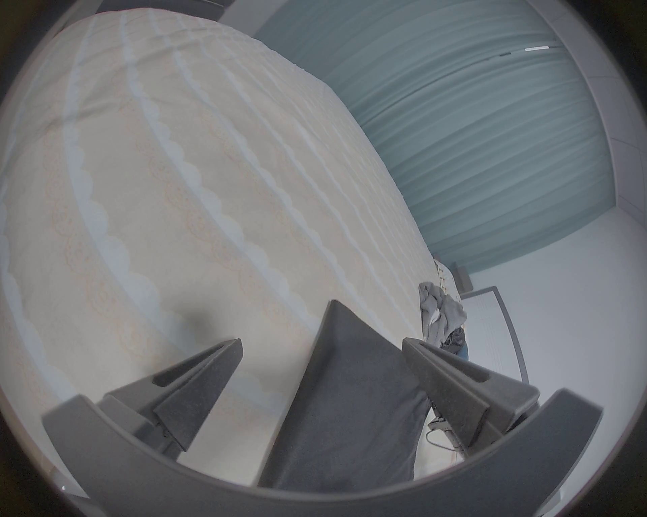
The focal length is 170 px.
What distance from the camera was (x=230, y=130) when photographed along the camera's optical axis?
15.2 centimetres

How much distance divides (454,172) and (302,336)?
1.579 metres

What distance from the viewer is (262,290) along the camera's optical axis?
0.426ft

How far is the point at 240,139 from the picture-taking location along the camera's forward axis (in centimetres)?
15.9

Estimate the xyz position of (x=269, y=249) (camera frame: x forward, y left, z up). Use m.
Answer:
(0.148, 0.047, 0.008)

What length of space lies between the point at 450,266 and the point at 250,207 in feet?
6.226

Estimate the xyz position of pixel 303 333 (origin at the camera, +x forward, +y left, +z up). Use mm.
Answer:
(145, 17, -65)

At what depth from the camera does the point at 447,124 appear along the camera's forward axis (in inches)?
35.86

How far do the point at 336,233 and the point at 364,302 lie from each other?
0.346ft

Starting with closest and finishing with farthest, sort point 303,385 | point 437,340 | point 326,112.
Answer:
1. point 303,385
2. point 437,340
3. point 326,112

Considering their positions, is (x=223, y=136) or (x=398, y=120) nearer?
(x=223, y=136)

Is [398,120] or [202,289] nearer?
[202,289]

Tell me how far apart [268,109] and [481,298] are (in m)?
1.773

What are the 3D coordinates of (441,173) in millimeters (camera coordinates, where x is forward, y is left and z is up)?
(1123, -925, 669)

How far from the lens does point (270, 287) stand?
137 millimetres

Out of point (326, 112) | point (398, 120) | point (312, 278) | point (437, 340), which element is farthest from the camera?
point (398, 120)

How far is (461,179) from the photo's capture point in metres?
1.077

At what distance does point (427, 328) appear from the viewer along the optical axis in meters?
0.425

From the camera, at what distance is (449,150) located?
1006mm

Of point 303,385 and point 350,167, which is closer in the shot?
point 303,385

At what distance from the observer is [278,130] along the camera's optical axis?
0.722 feet

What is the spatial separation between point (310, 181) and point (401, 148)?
1.343 m

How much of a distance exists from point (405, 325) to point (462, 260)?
158.6 centimetres
